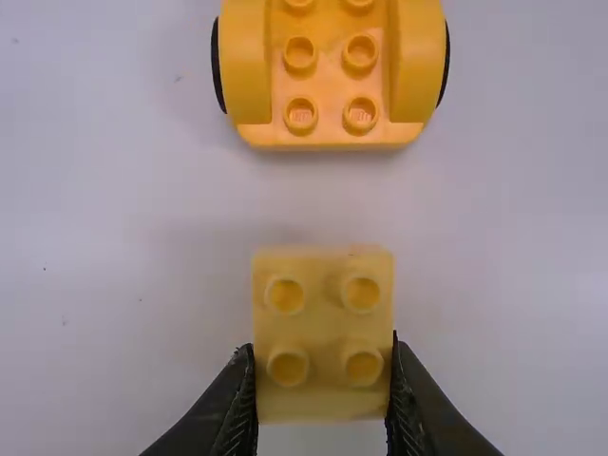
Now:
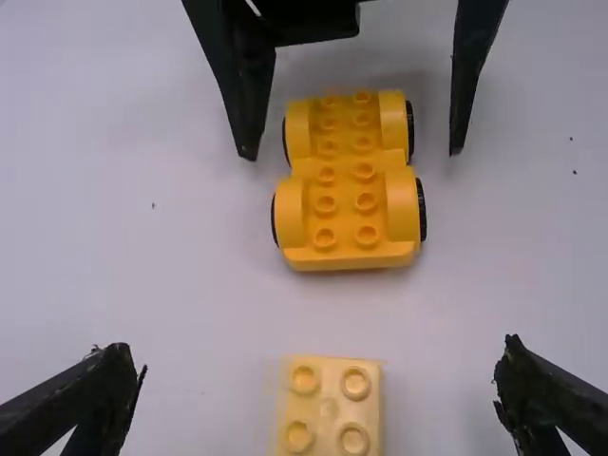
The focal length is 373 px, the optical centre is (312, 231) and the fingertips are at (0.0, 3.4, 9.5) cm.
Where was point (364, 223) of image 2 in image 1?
[357, 91]
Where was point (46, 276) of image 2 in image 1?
out of view
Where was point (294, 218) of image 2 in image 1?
[254, 77]
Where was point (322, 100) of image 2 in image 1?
out of view
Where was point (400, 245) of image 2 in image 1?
[404, 128]
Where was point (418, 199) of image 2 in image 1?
[445, 62]
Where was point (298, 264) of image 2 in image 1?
[259, 146]
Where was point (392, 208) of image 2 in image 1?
[406, 75]
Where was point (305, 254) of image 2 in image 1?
[270, 134]
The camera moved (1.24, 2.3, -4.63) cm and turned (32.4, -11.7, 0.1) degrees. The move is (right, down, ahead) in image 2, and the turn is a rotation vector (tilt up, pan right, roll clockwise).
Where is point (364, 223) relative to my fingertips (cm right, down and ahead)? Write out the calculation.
Same point in image 1: (357, 91)
Lens distortion: small
Without the rotation = (357, 91) rotated by (-32.4, 11.7, -0.1) degrees = (435, 308)
Disparity in y = 308 - 223 = 85 px
Pixels from centre = 308 - 231 = 77 px
Depth = (focal length × move down - pixels from centre × move ahead) / disparity = (373 × 2.3 - 77 × (-4.63)) / 85 = (857.9 - (-356.51)) / 85 = 1214.41 / 85 = 14.3 cm
Right of the camera = (x - centre x) × depth / focal length = (364 - 312) × 14.3 / 373 = 2.0 cm
Down from the camera = (y - centre y) × depth / focal length = (223 - 231) × 14.3 / 373 = -0.3 cm
Offset = (right, down, depth) - fingertips = (2.0, -0.3, 14.3) - (0.0, 3.4, 9.5) = (2.0, -3.7, 4.8) cm
Between the fingers? no
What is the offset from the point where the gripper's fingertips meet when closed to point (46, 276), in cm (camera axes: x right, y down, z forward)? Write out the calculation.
Same point in image 1: out of view, so can't triangulate
Estimated depth ≈ 19.0 cm
Right of the camera ≈ -13.8 cm
Down from the camera ≈ 2.3 cm
Offset = (right, down, depth) - fingertips = (-13.8, 2.3, 19.0) - (0.0, 3.4, 9.5) = (-13.8, -1.1, 9.5) cm
Between the fingers? no
